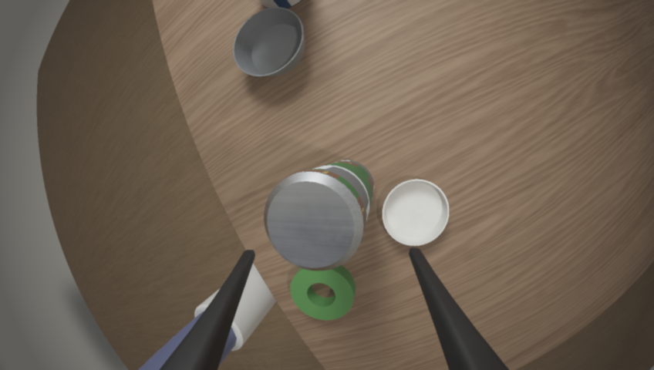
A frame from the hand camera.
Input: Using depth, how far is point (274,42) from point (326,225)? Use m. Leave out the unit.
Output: 0.22
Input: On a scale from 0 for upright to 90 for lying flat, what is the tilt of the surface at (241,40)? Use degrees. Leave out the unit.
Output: 15
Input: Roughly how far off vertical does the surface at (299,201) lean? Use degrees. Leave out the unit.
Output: 90
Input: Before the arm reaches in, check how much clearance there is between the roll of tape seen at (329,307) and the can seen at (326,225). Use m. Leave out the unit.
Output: 0.06
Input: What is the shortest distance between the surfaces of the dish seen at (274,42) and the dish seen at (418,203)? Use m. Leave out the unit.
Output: 0.15
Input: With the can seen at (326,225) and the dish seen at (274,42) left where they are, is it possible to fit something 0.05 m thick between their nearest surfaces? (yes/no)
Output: yes
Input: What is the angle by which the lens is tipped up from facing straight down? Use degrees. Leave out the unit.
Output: 15
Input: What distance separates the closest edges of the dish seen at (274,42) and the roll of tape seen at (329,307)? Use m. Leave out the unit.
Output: 0.20
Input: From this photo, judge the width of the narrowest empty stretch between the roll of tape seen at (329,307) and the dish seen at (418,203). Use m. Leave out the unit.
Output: 0.07
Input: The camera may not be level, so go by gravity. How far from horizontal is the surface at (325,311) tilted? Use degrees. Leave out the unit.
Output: 0
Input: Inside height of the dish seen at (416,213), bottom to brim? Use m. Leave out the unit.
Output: 0.01
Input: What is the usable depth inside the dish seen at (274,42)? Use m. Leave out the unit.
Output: 0.03
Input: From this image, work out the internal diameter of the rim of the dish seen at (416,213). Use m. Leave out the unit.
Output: 0.06
